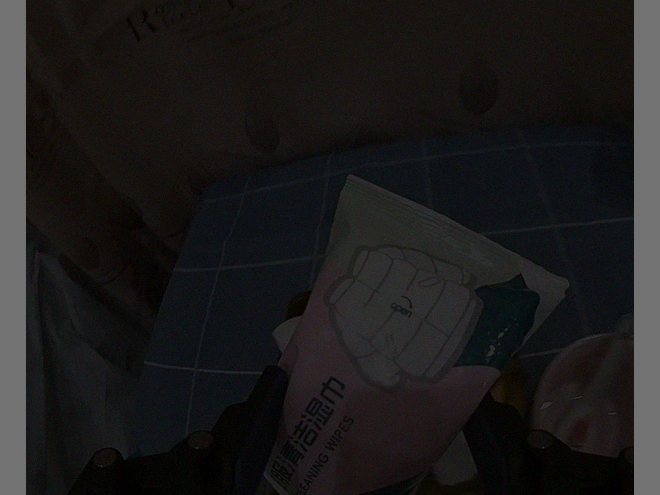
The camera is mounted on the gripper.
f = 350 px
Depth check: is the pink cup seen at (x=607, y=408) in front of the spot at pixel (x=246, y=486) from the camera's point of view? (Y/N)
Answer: N
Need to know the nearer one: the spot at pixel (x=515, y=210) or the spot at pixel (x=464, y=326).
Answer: The spot at pixel (x=464, y=326)
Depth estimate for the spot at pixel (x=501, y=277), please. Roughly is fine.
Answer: 4 inches
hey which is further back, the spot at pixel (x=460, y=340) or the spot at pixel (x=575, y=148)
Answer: The spot at pixel (x=575, y=148)
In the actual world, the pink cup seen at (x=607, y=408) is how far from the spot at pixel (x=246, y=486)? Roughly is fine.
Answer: 9 inches
